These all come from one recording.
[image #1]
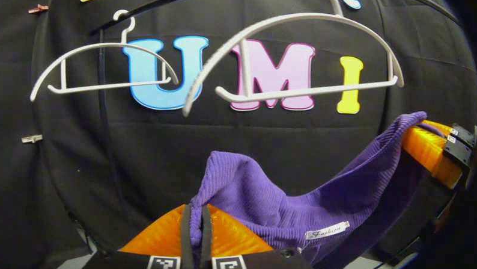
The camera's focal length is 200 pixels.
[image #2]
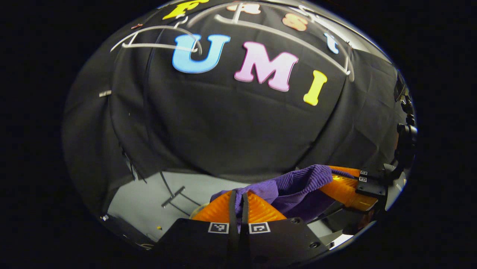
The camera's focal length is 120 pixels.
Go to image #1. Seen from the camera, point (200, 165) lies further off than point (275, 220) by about 61 cm.
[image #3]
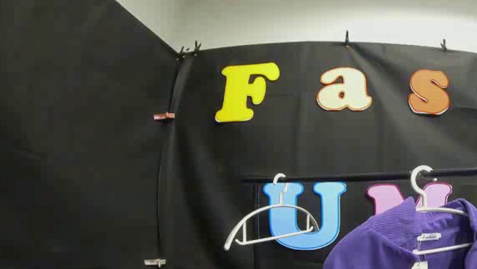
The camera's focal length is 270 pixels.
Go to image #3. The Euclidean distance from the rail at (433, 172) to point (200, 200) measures 95 cm.
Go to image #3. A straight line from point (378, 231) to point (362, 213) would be 56 cm long.
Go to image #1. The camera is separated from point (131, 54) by 57 cm.
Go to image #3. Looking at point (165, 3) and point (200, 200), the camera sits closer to point (200, 200).
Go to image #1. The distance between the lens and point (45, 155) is 56 cm.
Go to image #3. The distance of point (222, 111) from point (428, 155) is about 93 cm.
